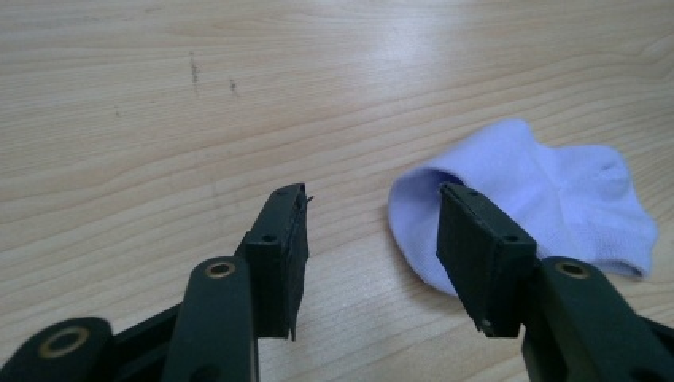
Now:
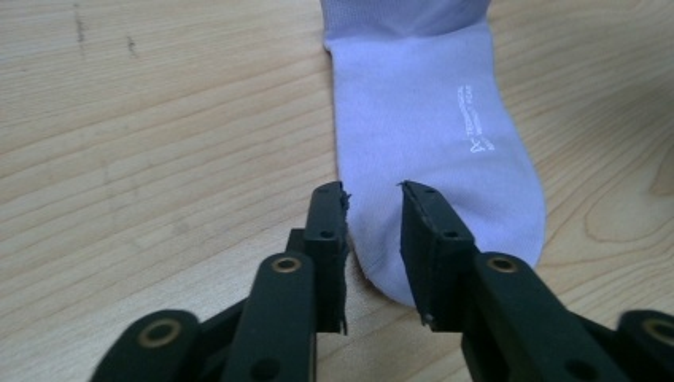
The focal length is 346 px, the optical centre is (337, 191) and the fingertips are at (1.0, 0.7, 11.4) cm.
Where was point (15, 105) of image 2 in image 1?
[145, 129]
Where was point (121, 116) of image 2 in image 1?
[226, 143]
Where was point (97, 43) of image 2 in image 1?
[207, 84]
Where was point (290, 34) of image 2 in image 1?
[365, 83]
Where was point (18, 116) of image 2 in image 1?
[148, 138]
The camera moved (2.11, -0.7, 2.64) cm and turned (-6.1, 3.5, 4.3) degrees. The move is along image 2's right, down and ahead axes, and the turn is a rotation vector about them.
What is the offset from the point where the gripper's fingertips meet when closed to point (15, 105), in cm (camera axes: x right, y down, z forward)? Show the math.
Match in image 1: (145, 129)
Lens distortion: small
Without the rotation = (145, 129) rotated by (6.1, -3.5, -4.3) degrees = (105, 103)
Disparity in x = 105 - 15 = 90 px
Pixels from centre = 105 - 337 = -232 px
Depth = (focal length * move right - pixels from centre * move ahead) / disparity = (346 * 2.11 - (-232) * 2.64) / 90 = (730.06 - (-612.48)) / 90 = 1342.54 / 90 = 14.9 cm
Right of the camera = (x - centre x) * depth / focal length = (15 - 337) * 14.9 / 346 = -13.9 cm
Down from the camera = (y - centre y) * depth / focal length = (105 - 191) * 14.9 / 346 = -3.7 cm
Offset = (right, down, depth) - fingertips = (-13.9, -3.7, 14.9) - (1.0, 0.7, 11.4) = (-14.9, -4.4, 3.5) cm
Would the fingertips close on that exact spot? no
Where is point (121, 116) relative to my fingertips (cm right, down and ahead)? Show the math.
Match in image 1: (226, 143)
Lens distortion: small
Without the rotation = (226, 143) rotated by (6.1, -3.5, -4.3) degrees = (195, 113)
Disparity in x = 195 - 121 = 74 px
Pixels from centre = 195 - 337 = -142 px
Depth = (focal length * move right - pixels from centre * move ahead) / disparity = (346 * 2.11 - (-142) * 2.64) / 74 = (730.06 - (-374.88)) / 74 = 1104.94 / 74 = 14.9 cm
Right of the camera = (x - centre x) * depth / focal length = (121 - 337) * 14.9 / 346 = -9.3 cm
Down from the camera = (y - centre y) * depth / focal length = (116 - 191) * 14.9 / 346 = -3.2 cm
Offset = (right, down, depth) - fingertips = (-9.3, -3.2, 14.9) - (1.0, 0.7, 11.4) = (-10.3, -3.9, 3.5) cm
Would the fingertips close on that exact spot? no
